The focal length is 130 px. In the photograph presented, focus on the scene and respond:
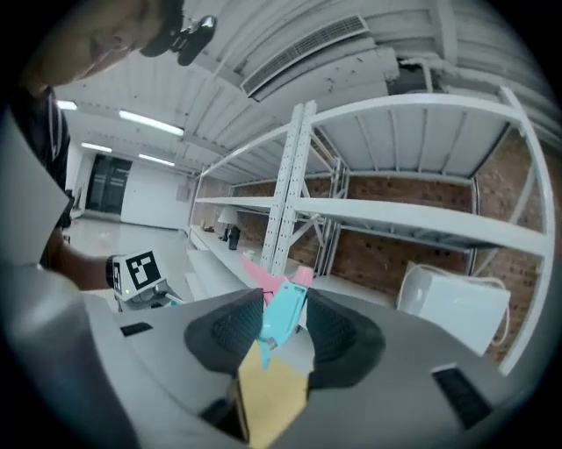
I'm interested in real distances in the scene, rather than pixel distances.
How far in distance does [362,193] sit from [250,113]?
6.807 ft

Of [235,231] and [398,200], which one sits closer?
[398,200]

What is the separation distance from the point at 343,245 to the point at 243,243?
1073mm

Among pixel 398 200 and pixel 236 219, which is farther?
pixel 236 219

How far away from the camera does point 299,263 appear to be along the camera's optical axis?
47.59 inches

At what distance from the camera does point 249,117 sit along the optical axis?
5.990 ft

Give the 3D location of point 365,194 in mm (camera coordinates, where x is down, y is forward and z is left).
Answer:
(-247, 942, -648)

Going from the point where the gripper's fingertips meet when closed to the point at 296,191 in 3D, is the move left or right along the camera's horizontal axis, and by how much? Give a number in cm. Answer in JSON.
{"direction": "right", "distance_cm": 5.9}

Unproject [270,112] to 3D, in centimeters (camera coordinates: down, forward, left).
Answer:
(-135.6, 130.5, 15.9)

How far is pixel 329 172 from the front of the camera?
1089 millimetres

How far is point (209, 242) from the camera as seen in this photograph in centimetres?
118.0

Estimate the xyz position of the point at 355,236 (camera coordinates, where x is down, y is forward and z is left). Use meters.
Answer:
(0.087, 0.960, -0.555)

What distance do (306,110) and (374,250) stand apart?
1001 mm

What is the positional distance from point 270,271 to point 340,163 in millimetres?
1032

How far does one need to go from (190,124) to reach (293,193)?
3.104 metres

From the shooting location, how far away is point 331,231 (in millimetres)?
1037

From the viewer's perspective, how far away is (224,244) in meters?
1.255

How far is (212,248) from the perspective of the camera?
3.404 feet

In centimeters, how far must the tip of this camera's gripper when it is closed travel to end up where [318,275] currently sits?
102.8

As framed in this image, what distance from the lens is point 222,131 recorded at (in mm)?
2266

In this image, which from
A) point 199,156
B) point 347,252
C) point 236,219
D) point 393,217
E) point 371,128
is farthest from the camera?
point 199,156

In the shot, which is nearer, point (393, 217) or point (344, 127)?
point (393, 217)

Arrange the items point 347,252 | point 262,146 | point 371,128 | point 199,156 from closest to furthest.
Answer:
point 371,128 → point 262,146 → point 347,252 → point 199,156

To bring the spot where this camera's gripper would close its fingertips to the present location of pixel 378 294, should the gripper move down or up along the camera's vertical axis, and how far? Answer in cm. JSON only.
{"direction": "down", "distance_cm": 39.8}

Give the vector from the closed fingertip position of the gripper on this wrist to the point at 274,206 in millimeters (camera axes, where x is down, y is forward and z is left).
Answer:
(-139, 492, 37)

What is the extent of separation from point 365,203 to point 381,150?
0.560m

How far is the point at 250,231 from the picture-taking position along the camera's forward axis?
1902 millimetres
